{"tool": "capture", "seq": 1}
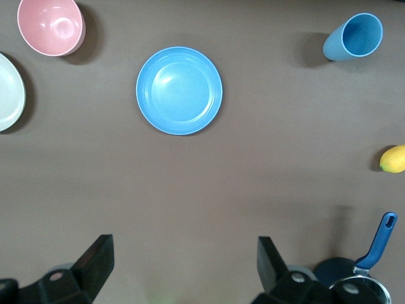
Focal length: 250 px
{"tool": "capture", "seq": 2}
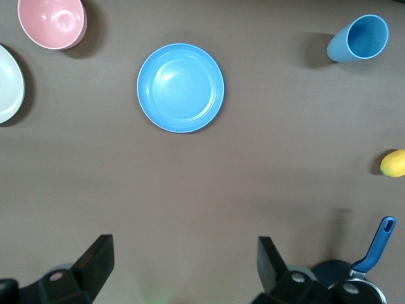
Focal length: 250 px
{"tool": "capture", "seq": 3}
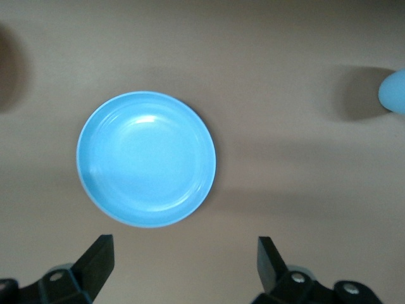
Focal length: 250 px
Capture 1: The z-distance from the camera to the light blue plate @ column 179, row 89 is 22.7 in.
